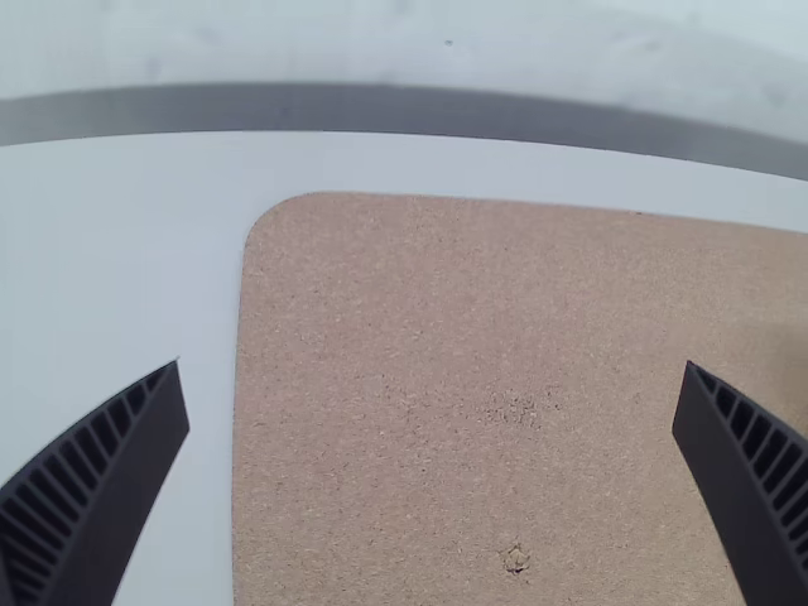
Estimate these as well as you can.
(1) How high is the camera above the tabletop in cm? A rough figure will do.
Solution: 29 cm.
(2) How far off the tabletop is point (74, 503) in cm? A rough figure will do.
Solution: 20 cm.
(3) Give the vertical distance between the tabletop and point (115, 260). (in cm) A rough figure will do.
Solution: 0 cm.
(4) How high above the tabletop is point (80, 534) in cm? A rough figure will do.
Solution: 20 cm.
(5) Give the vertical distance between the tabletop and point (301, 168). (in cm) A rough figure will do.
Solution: 0 cm.
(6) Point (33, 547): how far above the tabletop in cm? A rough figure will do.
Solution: 20 cm.
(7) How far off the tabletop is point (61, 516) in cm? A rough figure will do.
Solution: 20 cm.
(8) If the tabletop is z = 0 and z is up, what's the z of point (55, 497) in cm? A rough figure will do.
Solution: 20 cm.
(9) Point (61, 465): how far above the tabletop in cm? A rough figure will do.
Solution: 20 cm.
